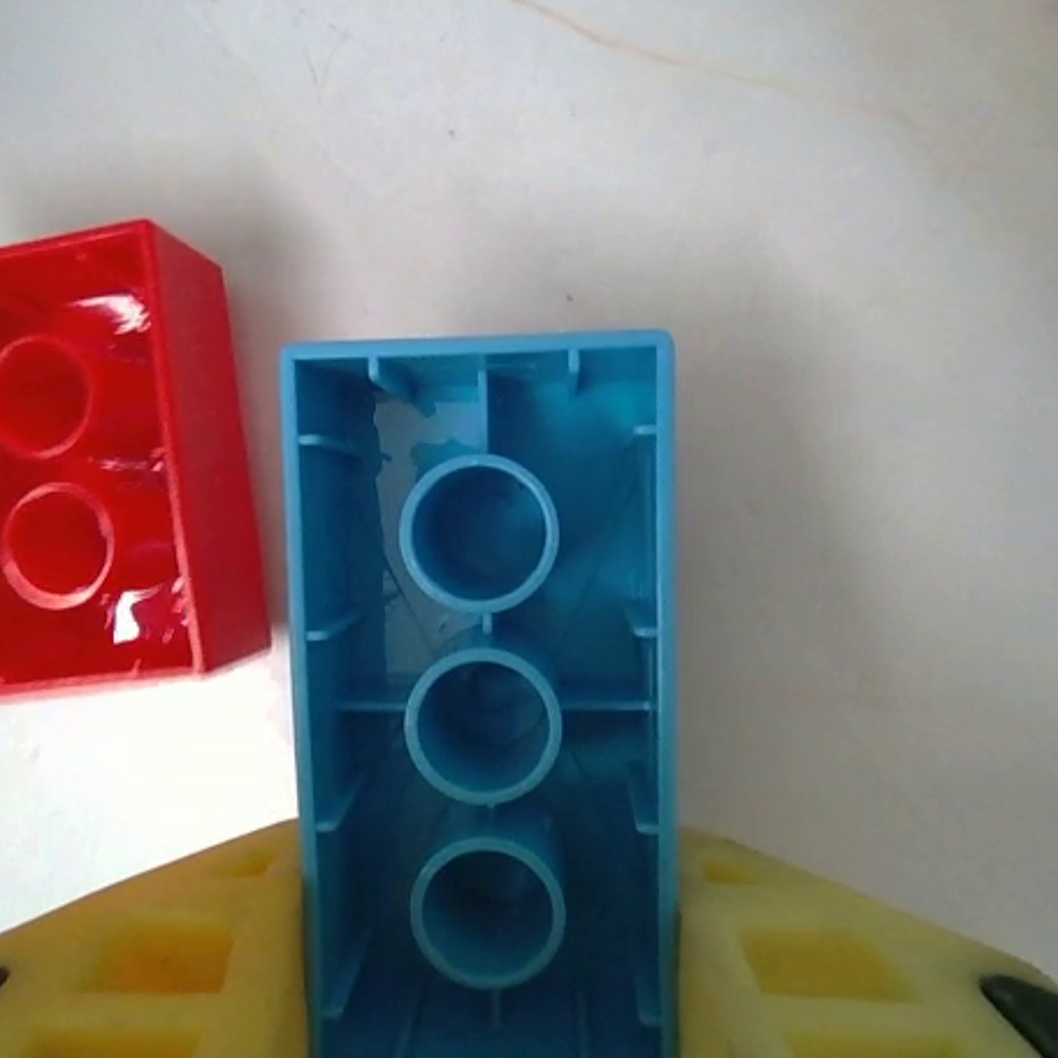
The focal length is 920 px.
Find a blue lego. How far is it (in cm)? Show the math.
Position in the image: (481, 483)
Edges: (295, 718), (673, 716)
Size in the image = sqrt((673 - 295)**2 + (718 - 716)**2) = 378 px
Real size ~ 3.1 cm
Distance = focal length * real size / size in the image = 920 * 3.1 / 378 = 7.5 cm
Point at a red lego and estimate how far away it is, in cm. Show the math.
Position in the image: (63, 372)
Edges: (45, 239), (108, 680)
Size in the image = sqrt((108 - 45)**2 + (680 - 239)**2) = 445 px
Real size ~ 4.6 cm
Distance = focal length * real size / size in the image = 920 * 4.6 / 445 = 9.5 cm
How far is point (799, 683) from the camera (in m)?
0.108
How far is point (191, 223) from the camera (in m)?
0.115
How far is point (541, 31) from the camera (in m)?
0.109
